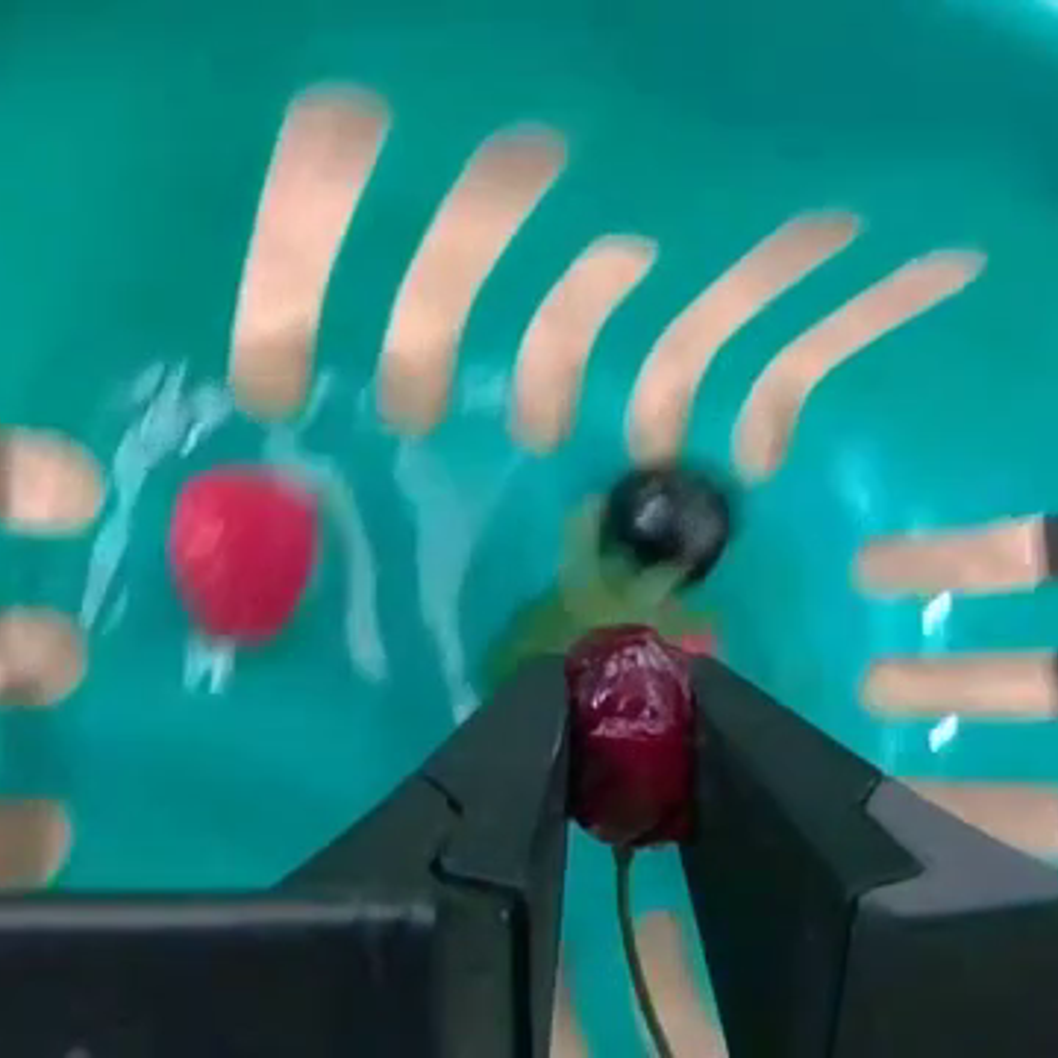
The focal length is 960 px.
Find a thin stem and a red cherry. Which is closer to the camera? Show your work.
Thin stem: pixel (630, 941), depth ~ 17.2 cm
Red cherry: pixel (242, 527), depth ~ 14.9 cm
Compare the depths: 14.9 < 17.2
Closer to the camera: red cherry
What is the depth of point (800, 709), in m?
0.20
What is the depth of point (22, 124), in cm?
9.4
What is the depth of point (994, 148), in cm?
13.1
